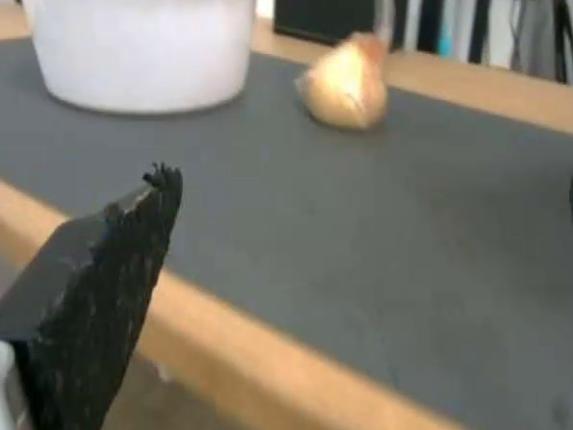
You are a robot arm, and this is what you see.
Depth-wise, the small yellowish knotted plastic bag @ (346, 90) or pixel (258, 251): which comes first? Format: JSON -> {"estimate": "pixel (258, 251)"}
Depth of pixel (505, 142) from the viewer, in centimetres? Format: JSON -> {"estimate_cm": 43.8}
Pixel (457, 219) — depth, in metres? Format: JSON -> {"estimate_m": 0.320}
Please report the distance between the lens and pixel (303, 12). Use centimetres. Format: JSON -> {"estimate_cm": 75.1}
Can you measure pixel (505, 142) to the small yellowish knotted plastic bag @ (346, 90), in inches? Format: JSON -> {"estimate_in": 6.5}
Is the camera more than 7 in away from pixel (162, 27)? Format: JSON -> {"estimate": true}
